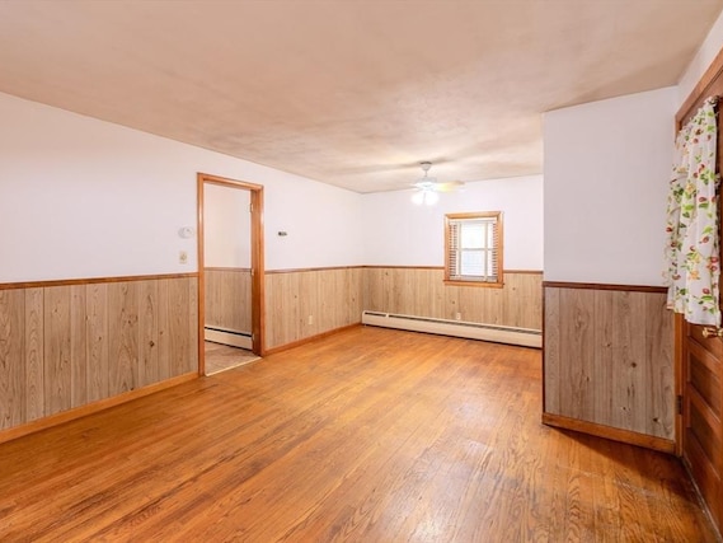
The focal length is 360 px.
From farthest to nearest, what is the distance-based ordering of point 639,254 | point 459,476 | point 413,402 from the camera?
point 413,402 → point 639,254 → point 459,476

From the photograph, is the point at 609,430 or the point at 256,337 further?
the point at 256,337

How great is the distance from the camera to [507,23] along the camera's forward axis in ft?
5.98

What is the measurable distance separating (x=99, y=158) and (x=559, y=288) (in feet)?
12.9

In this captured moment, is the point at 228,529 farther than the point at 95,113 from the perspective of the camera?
No

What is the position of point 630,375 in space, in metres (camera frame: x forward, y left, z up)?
(2.65, -1.90, -0.74)

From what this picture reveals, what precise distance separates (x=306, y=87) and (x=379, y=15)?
0.87m

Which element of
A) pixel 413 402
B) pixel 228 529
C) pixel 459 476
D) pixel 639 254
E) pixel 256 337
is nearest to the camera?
pixel 228 529

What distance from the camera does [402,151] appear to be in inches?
159

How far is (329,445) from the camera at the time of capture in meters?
2.53

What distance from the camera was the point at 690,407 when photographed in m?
2.34

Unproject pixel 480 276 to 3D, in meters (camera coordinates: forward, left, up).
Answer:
(5.73, -1.85, -0.08)

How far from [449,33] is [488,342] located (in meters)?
4.43

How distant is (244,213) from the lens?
5.26m

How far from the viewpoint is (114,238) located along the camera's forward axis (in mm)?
3155

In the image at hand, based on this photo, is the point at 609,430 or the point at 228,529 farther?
the point at 609,430

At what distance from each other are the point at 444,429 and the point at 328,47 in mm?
2687

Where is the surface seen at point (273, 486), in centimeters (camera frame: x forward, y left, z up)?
(208, 51, -124)

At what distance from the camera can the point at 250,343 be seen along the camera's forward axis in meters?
4.95

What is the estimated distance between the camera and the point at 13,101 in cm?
252

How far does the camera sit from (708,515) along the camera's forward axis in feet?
6.28

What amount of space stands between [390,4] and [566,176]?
1.88 m

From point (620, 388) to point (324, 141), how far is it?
10.7 ft
